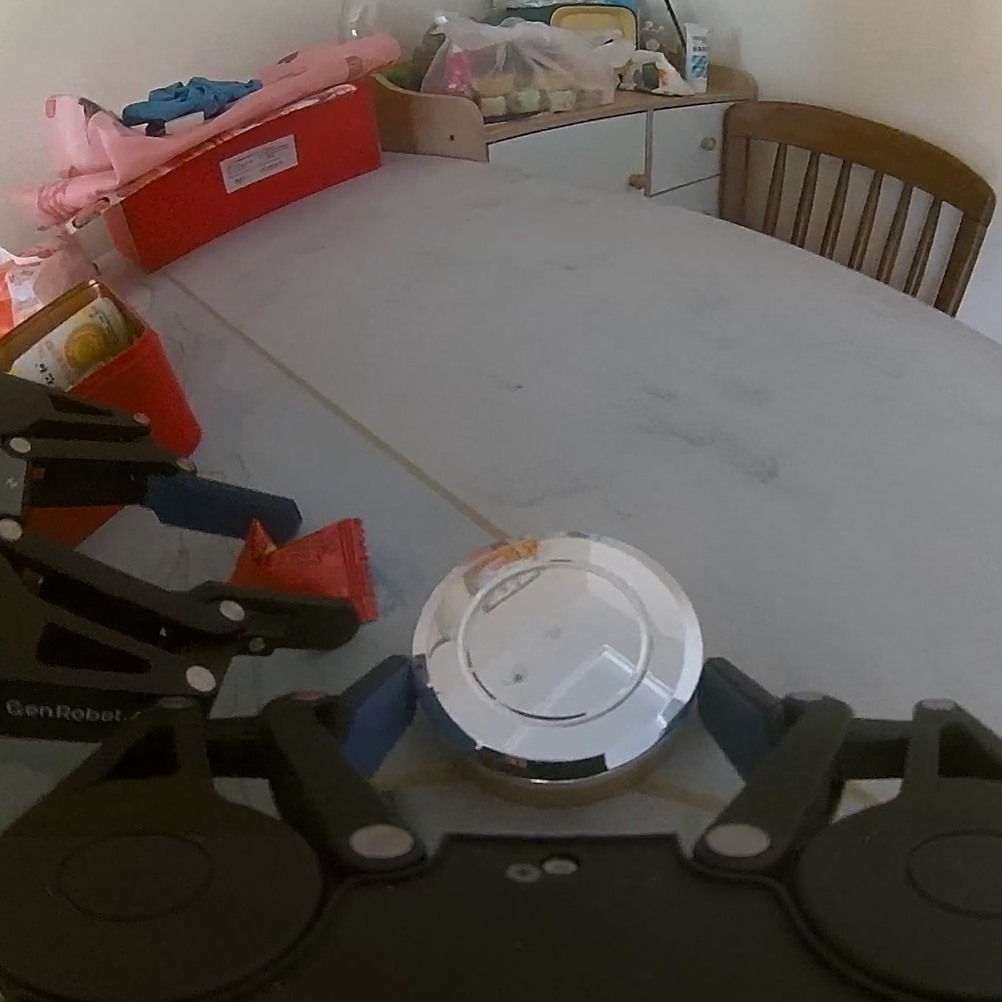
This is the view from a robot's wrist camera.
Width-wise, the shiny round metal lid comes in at 72 millimeters.
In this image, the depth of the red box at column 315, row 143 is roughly 480 millimeters.
